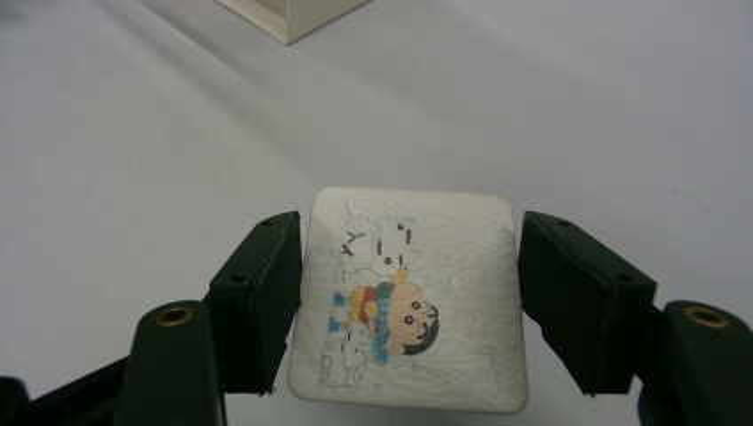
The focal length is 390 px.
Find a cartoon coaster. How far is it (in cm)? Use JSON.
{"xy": [409, 332], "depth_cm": 8.4}
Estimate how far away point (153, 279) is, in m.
0.158
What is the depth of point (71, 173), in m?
0.190
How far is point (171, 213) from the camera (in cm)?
17.6
